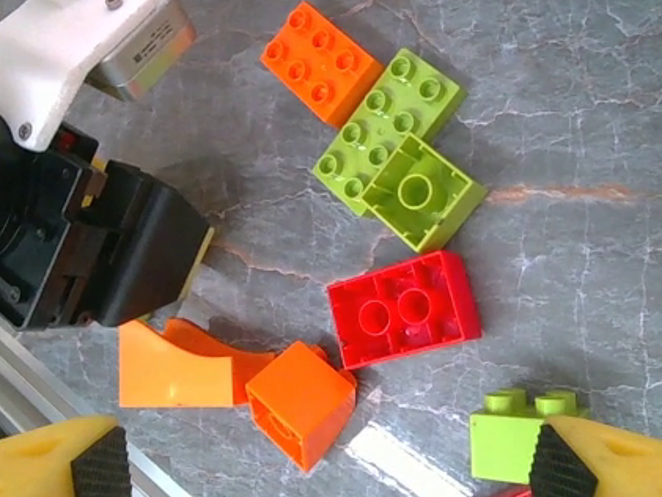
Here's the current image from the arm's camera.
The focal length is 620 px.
Input: how about the point at 220,44, is it farther than 0.4 meters from the camera
Output: No.
Input: Has the point at 260,331 got more than 0.2 meters of space between it and the camera?
Output: Yes.
Input: Estimate the real-world distance between the point at 535,486 and the point at 169,456.
Output: 0.236 meters.
Input: Tell me how far it is between the point at 21,29 and the point at 220,44.
Output: 0.107 meters.
Input: The point at 618,112 and the point at 535,486: which of them is farther from the lens?
Output: The point at 618,112.
